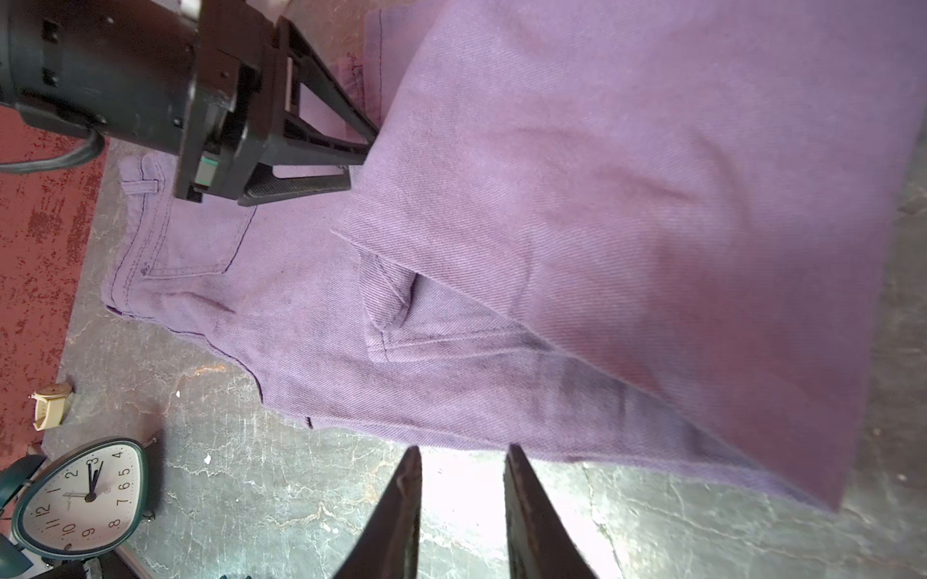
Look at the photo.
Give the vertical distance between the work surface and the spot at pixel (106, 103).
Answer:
12.3 cm
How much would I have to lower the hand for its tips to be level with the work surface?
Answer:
8.0 cm
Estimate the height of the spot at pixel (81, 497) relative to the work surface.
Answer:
5.4 cm
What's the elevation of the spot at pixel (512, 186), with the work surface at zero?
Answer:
2.2 cm
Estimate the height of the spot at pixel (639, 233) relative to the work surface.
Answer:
1.6 cm
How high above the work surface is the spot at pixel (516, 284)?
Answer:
2.9 cm
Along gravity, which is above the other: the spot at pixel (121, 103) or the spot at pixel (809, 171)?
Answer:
The spot at pixel (121, 103)
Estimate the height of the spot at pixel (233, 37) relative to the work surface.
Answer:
9.7 cm
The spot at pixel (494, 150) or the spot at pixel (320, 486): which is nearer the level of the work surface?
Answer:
The spot at pixel (320, 486)
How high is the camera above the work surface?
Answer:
16.7 cm
